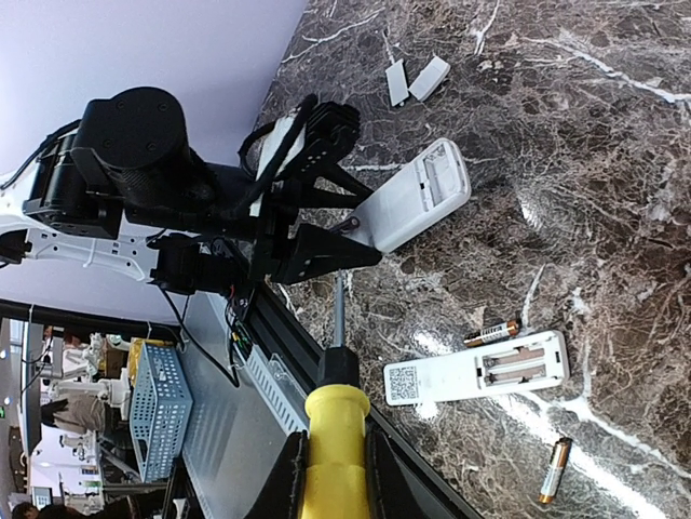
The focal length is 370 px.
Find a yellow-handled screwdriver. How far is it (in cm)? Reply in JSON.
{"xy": [337, 406], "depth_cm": 9.6}
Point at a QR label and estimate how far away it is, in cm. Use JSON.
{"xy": [402, 377], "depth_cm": 28.3}
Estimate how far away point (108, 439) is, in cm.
266.5
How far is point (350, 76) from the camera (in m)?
0.46
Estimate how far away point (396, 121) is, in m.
0.37
